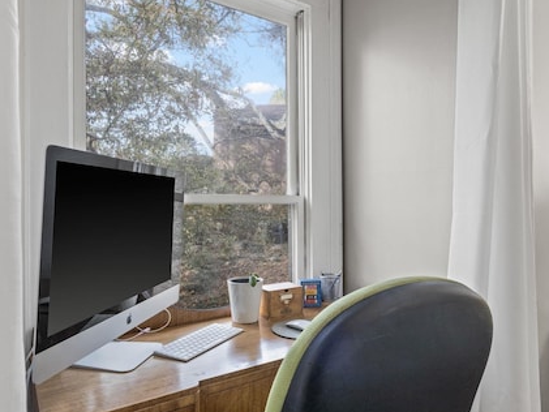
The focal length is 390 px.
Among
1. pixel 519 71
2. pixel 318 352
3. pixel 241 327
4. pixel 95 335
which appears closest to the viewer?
pixel 318 352

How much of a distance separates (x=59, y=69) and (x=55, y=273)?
793mm

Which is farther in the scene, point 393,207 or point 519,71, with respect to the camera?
point 393,207

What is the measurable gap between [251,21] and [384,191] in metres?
1.09

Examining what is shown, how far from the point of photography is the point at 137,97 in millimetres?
1656

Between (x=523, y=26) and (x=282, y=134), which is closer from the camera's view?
(x=523, y=26)

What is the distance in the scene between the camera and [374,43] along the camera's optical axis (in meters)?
2.01

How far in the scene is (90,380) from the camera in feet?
3.69

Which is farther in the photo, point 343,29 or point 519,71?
point 343,29

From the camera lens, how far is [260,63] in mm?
2028

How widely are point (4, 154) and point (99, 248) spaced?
592 mm

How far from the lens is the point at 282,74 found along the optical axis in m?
2.11

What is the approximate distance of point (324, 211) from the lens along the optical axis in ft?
6.89

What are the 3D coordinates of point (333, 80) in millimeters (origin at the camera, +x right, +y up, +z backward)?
(328, 694, -2148)

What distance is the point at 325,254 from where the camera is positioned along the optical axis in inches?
82.7

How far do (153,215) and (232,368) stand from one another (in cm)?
58

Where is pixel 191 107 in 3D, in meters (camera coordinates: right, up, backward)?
(-0.37, 0.44, -1.80)

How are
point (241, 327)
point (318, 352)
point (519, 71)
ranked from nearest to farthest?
point (318, 352) < point (519, 71) < point (241, 327)

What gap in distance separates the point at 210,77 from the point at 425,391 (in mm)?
1628

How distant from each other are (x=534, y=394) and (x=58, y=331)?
1548 millimetres

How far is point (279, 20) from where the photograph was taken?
2.08m

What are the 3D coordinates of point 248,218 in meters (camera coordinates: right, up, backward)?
(-0.13, -0.06, -1.97)

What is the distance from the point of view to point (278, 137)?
2.09 m
